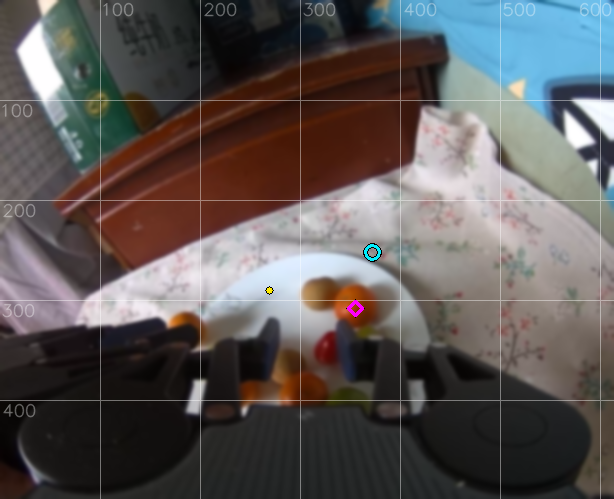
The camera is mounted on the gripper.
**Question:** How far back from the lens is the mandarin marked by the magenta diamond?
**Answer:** 0.206 m

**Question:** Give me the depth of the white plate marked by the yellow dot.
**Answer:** 0.269 m

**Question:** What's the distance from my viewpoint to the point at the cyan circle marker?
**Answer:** 0.261 m

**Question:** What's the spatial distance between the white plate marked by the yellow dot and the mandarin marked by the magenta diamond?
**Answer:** 0.094 m

